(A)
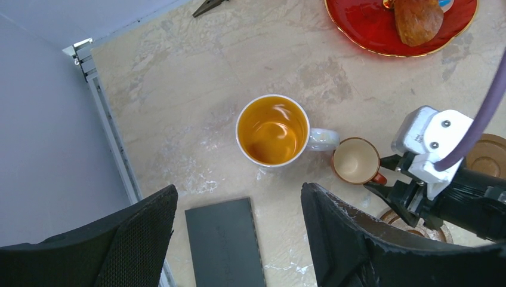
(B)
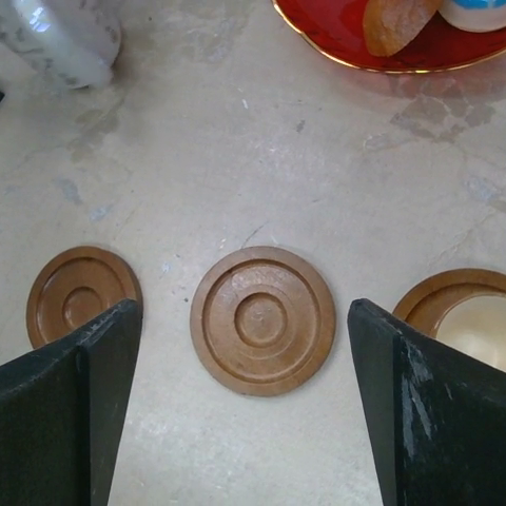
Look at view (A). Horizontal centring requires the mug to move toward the left.
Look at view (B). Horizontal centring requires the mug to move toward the right.
